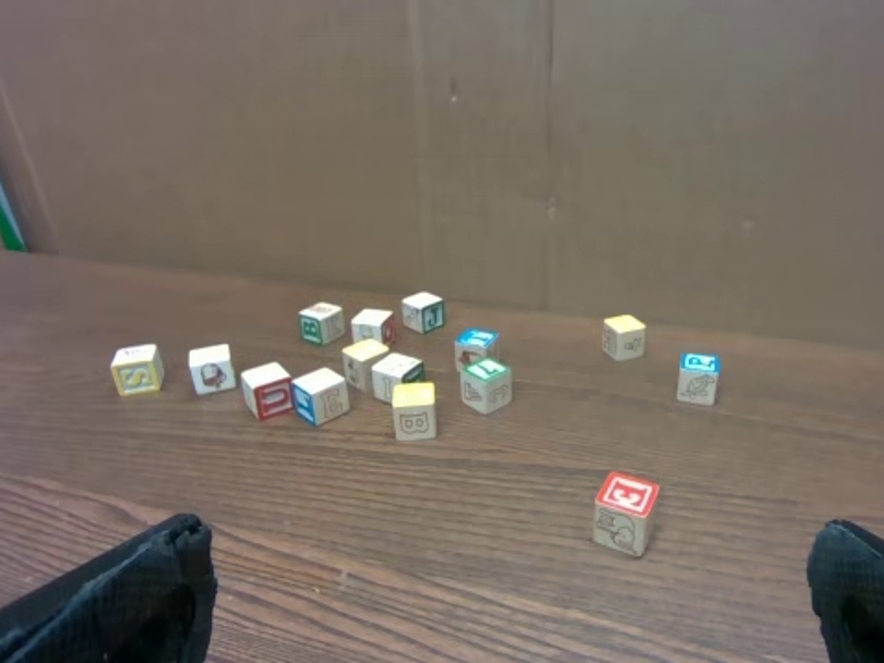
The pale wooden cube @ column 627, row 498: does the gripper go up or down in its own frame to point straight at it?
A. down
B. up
A. down

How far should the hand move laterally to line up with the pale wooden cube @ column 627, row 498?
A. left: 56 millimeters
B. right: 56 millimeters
B. right: 56 millimeters

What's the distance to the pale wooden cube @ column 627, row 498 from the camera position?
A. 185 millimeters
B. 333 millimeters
B. 333 millimeters

